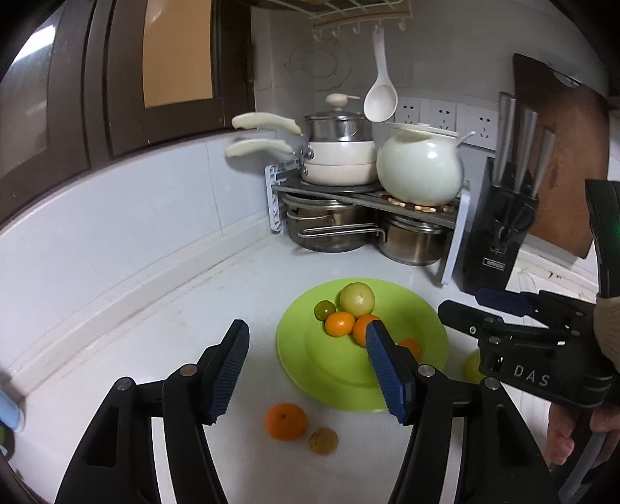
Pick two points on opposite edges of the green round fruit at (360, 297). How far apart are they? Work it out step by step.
Physical size ≈ 4.7 cm
Edges: (339, 305), (373, 293)
Size in pixels = sqrt((373 - 339)^2 + (305 - 293)^2) = 36 px
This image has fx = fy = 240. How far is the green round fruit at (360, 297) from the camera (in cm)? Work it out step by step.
Distance from the camera = focal length * physical size / size in pixels = 240 * 4.7 / 36 = 31.3 cm
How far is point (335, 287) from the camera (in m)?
0.365
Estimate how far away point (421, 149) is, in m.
0.288
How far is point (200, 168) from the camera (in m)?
0.387
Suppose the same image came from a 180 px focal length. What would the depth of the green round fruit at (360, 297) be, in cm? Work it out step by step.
Distance from the camera = focal length * physical size / size in pixels = 180 * 4.7 / 36 = 23.5 cm
